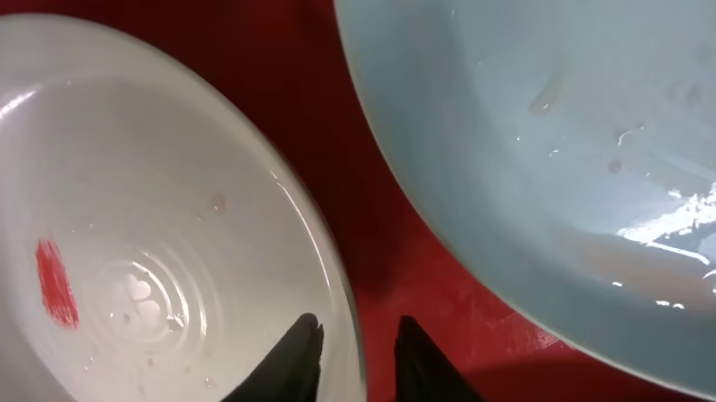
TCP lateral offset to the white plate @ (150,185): 6.9 cm to the left.
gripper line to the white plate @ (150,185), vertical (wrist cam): 2.5 cm up.
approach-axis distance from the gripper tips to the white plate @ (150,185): 4.0 cm.
